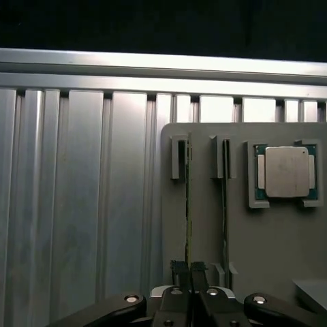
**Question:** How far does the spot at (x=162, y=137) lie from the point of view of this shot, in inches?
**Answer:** About 9.3 inches.

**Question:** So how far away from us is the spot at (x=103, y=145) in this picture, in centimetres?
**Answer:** The spot at (x=103, y=145) sits about 24.3 centimetres away.

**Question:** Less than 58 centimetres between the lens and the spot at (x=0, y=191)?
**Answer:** Yes.

